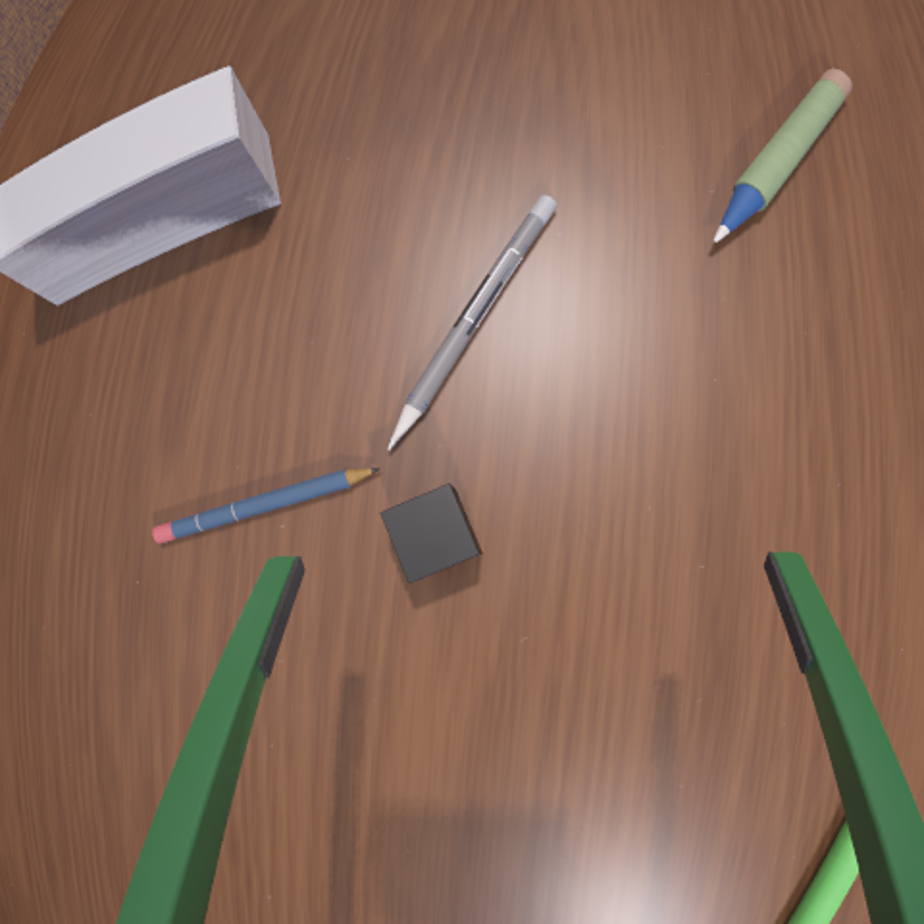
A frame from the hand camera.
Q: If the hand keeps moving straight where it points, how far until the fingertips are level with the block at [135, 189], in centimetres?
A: 12.3 cm.
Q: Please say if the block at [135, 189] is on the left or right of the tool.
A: Left.
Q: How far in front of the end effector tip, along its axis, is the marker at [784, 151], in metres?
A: 0.179 m.
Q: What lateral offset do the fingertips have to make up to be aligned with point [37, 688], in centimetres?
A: Left by 22.5 cm.
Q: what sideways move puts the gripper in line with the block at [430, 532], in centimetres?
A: Left by 3.4 cm.
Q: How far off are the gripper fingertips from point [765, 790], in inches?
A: 6.7 in.
